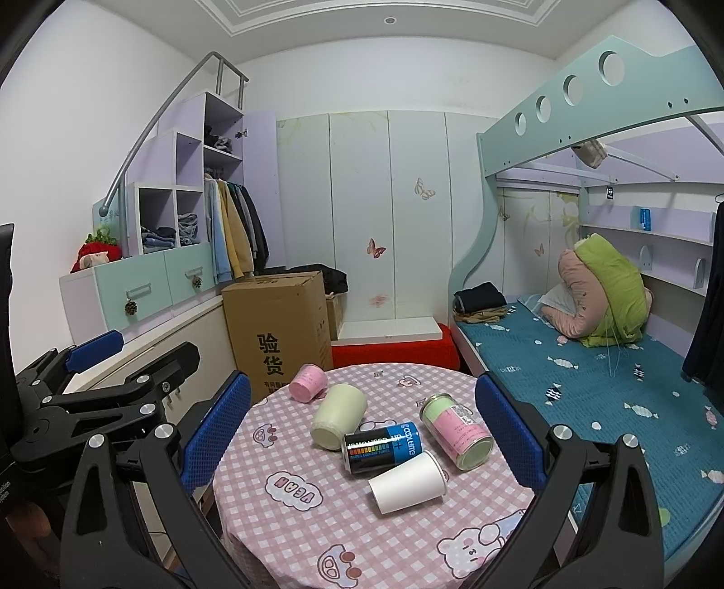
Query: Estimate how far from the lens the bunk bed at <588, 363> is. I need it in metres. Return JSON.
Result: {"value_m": 0.960}
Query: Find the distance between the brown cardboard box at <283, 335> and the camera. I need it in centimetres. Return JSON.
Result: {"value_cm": 124.0}
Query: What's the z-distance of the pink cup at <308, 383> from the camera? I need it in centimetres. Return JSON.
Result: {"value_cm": 55.7}
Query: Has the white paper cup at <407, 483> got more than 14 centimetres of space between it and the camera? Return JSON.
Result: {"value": true}
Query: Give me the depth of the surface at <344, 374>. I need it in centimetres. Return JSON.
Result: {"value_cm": 67.4}
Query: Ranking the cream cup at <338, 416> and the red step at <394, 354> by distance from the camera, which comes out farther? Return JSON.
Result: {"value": "red step"}
